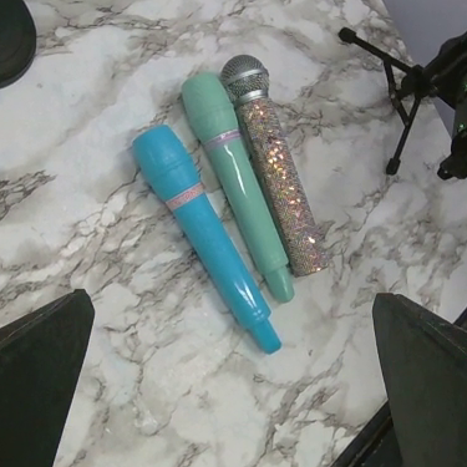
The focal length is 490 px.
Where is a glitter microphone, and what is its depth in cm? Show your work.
Pixel: (245, 77)
Edge pixels: (237, 56), (317, 270)
Apparent size = sqrt((317 - 237)^2 + (270 - 56)^2) = 228 px
Physical size ≈ 23.0 cm
Distance = focal length * physical size / apparent size = 490 * 23.0 / 228 = 49.4 cm
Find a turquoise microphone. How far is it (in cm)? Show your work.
Pixel: (168, 167)
Edge pixels: (145, 132), (280, 347)
Apparent size = sqrt((280 - 145)^2 + (347 - 132)^2) = 254 px
Physical size ≈ 23.4 cm
Distance = focal length * physical size / apparent size = 490 * 23.4 / 254 = 45.1 cm
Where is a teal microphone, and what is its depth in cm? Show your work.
Pixel: (207, 102)
Edge pixels: (193, 76), (293, 293)
Apparent size = sqrt((293 - 193)^2 + (293 - 76)^2) = 239 px
Physical size ≈ 23.2 cm
Distance = focal length * physical size / apparent size = 490 * 23.2 / 239 = 47.6 cm
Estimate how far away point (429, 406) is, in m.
0.10
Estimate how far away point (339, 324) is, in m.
0.54
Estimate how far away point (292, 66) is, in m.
0.58
